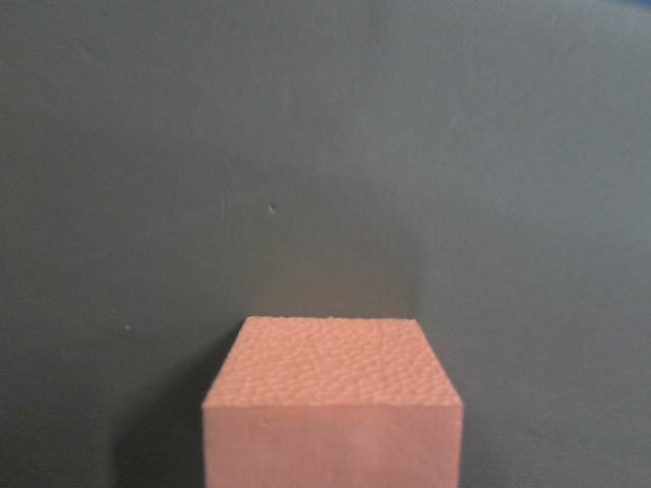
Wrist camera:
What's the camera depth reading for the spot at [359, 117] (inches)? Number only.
6.2
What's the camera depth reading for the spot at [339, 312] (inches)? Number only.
6.7
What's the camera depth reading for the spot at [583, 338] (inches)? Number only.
6.7
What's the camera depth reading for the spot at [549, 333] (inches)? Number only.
6.7
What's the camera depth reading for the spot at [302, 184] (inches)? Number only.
6.4
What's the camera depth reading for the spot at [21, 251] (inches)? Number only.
6.5
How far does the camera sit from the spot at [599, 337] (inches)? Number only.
6.7
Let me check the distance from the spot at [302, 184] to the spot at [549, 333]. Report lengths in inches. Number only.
4.1
